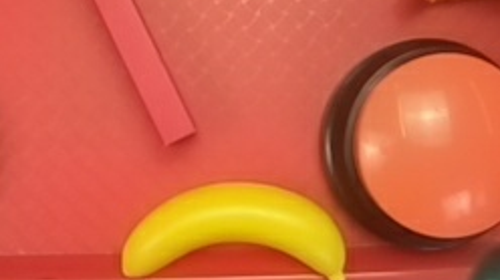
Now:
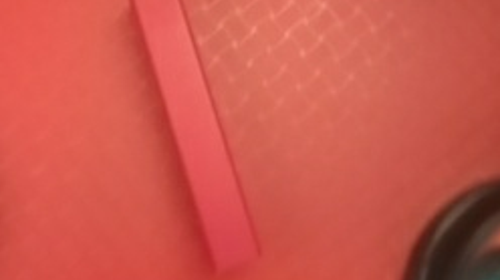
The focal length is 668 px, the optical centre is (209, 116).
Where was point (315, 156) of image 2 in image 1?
[237, 53]
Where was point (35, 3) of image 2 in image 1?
out of view
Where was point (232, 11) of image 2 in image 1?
out of view
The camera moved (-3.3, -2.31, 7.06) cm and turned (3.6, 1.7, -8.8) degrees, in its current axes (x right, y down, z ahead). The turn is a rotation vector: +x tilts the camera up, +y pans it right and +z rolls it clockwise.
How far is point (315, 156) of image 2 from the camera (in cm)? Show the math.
In image 1: (237, 53)
Lens distortion: small
With the camera's turn undone = (237, 53) rotated by (-3.6, -1.7, 8.8) degrees = (223, 99)
Disparity in x = 223 - 315 = -92 px
Pixels from centre = 223 - 209 = 14 px
Depth = (focal length * move right - pixels from centre * move ahead) / disparity = (668 * (-3.3) - 14 * 7.06) / (-92) = (-2204.4 - 98.84) / (-92) = -2303.24 / (-92) = 25.0 cm
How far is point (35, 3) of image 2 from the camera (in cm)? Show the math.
In image 1: out of view, so can't triangulate
Depth ≈ 25.5 cm
